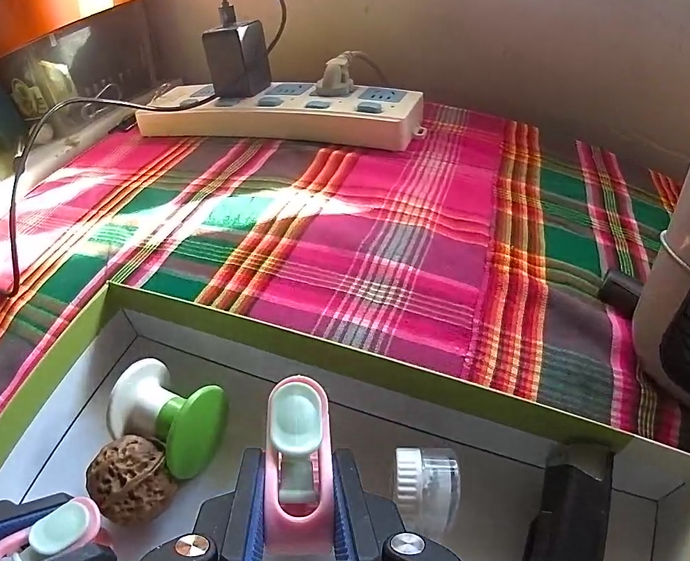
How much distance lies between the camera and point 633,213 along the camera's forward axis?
25.9cm

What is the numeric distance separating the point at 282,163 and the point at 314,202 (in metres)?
0.063

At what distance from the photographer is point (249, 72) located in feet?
1.067

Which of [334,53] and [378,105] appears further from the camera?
[334,53]

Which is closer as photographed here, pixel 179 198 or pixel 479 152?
pixel 179 198

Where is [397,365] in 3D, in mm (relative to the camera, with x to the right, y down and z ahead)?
(16, 25, 126)

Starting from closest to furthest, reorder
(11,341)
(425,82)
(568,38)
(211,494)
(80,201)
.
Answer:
(211,494), (11,341), (80,201), (568,38), (425,82)

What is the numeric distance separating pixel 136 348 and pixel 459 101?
38.5 centimetres

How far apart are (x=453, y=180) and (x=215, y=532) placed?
252 millimetres

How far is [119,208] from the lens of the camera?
10.68 inches

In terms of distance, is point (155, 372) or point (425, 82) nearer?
point (155, 372)

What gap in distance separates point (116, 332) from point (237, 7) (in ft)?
1.445

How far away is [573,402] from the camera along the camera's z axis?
0.500ft

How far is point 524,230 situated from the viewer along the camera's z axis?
0.237 metres

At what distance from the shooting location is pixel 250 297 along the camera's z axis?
0.646 feet

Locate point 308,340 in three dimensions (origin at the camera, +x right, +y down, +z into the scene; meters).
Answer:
(-0.012, 0.019, 0.135)

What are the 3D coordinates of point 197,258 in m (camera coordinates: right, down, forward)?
(-0.078, -0.013, 0.220)

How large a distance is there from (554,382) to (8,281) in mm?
316

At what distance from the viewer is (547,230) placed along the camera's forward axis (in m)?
0.238

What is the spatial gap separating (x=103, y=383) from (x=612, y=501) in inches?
8.33

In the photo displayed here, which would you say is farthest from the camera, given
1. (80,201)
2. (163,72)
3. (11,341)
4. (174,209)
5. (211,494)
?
(163,72)

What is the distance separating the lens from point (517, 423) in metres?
0.121

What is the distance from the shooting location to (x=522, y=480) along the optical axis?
12.8 cm
